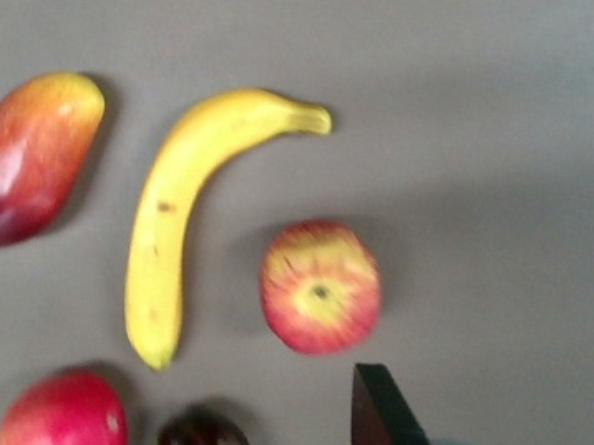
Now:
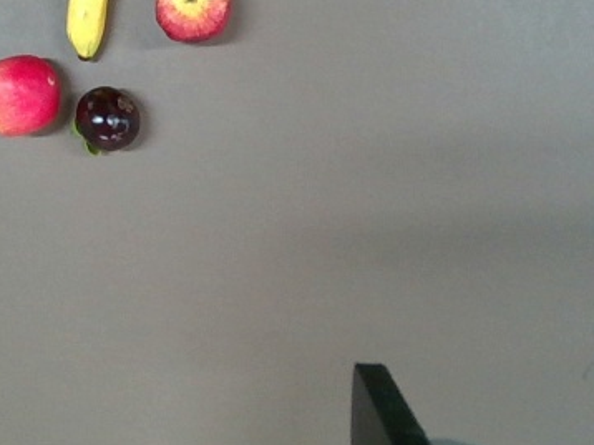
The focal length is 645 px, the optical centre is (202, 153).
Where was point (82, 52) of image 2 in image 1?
[153, 363]
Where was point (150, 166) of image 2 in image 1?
out of view
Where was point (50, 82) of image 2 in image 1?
[111, 423]
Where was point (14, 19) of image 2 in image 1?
[46, 309]
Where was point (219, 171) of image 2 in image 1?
out of view
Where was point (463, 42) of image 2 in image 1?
out of view
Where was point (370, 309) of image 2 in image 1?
out of view
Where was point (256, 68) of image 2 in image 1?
[420, 352]
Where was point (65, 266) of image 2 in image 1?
out of view
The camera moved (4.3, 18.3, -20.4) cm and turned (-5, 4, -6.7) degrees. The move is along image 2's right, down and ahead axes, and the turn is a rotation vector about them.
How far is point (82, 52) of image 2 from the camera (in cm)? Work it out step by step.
Same point in image 1: (153, 363)
Lens distortion: small
Corrected for the turn = (153, 363) rotated by (5, -4, 6.7) degrees = (89, 294)
Shift in y = 294 - 52 = 242 px
Pixels from centre = 294 - 153 = 141 px
Depth = (focal length · move down - pixels from centre · move ahead) / shift = (645 · 18.3 - 141 · (-20.4)) / 242 = (11803.5 - (-2876.4)) / 242 = 14679.9 / 242 = 60.7 cm
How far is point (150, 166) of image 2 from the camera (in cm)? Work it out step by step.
Same point in image 1: out of view, so can't triangulate
Estimated depth ≈ 64.0 cm
